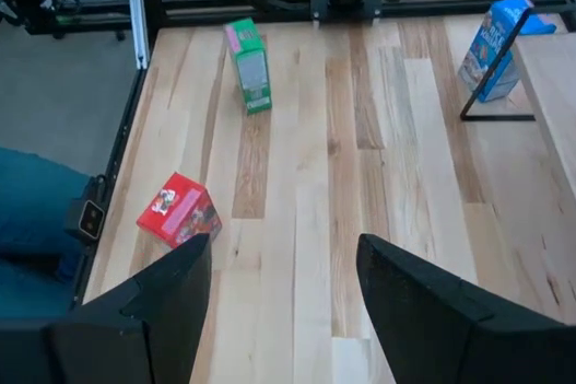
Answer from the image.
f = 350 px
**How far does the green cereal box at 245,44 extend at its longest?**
Roughly 0.133 m

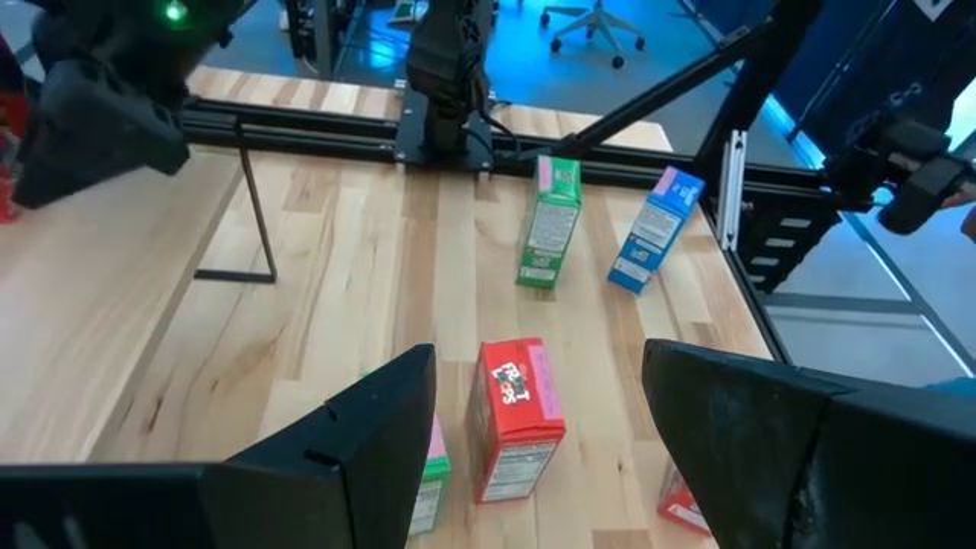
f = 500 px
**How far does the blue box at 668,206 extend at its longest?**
Roughly 0.137 m

